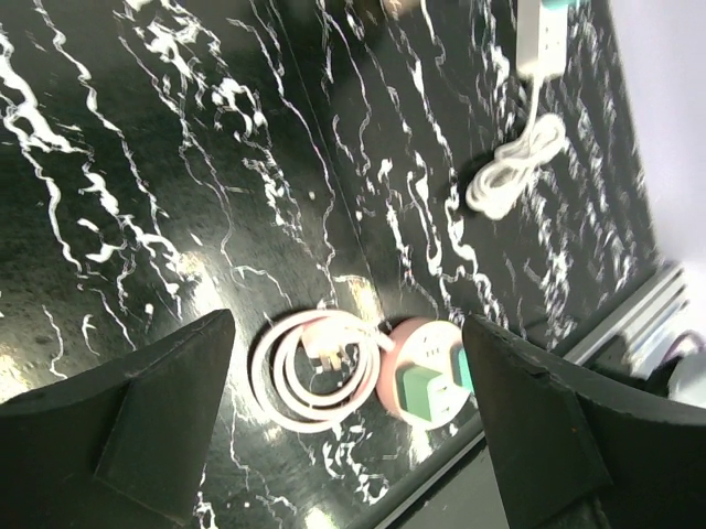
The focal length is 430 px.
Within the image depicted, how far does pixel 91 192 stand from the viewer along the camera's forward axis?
11.08 inches

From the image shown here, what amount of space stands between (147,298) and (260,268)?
0.085m

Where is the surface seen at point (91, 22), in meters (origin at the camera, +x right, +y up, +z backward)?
(-0.173, 0.162, -0.279)

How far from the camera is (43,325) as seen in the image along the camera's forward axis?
27.0 cm

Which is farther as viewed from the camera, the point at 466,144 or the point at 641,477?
the point at 466,144

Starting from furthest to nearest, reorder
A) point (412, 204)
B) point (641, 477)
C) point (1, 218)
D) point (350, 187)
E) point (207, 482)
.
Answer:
point (412, 204) > point (350, 187) > point (207, 482) > point (1, 218) > point (641, 477)

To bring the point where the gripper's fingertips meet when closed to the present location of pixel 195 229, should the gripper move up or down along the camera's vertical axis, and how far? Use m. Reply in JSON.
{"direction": "up", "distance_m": 0.048}

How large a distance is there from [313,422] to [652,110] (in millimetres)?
662

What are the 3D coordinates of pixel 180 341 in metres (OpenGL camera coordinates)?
(-0.045, -0.019, -0.110)

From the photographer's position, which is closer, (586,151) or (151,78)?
(151,78)

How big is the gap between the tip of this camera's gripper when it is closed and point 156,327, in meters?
0.209

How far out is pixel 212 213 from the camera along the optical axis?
322 mm

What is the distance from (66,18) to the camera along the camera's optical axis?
0.272 meters

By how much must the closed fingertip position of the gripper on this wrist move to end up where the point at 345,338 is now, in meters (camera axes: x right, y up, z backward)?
(-0.005, -0.040, -0.212)

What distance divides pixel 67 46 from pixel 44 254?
134 millimetres

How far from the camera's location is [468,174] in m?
0.459

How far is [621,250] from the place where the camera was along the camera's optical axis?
0.625 metres

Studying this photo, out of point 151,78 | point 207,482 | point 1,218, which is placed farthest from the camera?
point 207,482

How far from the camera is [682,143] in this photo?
63.1cm

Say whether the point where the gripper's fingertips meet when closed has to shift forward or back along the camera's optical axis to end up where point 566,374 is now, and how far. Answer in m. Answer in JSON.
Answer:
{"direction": "back", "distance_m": 0.058}

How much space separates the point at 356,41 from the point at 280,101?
9.9cm

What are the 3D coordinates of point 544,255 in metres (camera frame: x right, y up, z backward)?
(0.235, 0.017, -0.530)

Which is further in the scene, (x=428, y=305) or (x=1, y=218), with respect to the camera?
(x=428, y=305)

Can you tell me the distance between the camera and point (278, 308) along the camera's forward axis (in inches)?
13.83

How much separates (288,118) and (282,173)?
0.151ft

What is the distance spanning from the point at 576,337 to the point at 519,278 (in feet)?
0.482

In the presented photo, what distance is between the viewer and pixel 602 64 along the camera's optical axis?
588mm
